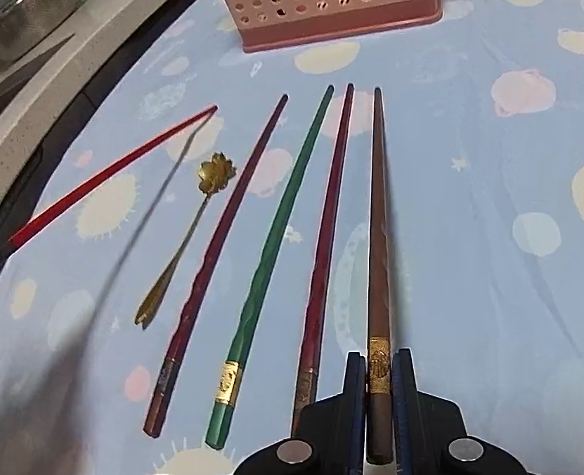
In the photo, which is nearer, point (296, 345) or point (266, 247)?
point (296, 345)

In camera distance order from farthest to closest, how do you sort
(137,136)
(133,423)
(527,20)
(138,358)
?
(137,136) > (527,20) > (138,358) > (133,423)

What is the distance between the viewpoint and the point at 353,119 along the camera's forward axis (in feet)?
0.874

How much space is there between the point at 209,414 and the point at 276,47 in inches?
12.19

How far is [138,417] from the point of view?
197mm

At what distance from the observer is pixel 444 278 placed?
7.07 inches

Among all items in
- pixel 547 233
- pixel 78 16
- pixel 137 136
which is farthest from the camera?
pixel 78 16

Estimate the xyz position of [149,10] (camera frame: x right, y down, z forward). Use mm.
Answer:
(-229, -337, 570)

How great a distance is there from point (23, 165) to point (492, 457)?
50.1 centimetres

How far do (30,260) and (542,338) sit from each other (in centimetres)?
36.9

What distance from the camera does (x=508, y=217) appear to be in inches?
7.26

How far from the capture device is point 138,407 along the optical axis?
7.89 inches

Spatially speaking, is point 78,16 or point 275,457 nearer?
point 275,457

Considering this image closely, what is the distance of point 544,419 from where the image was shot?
0.421ft

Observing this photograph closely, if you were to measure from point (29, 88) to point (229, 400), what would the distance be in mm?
511

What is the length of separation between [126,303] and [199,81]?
0.222 m

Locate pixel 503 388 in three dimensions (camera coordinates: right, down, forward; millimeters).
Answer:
(77, 57, 142)

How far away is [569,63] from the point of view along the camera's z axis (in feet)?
0.757

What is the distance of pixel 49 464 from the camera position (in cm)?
20.0

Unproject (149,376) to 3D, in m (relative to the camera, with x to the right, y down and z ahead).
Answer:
(-0.076, 0.069, 0.210)

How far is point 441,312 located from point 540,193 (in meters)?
0.079

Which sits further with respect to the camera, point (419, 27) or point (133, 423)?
point (419, 27)

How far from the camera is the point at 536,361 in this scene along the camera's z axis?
0.467 ft
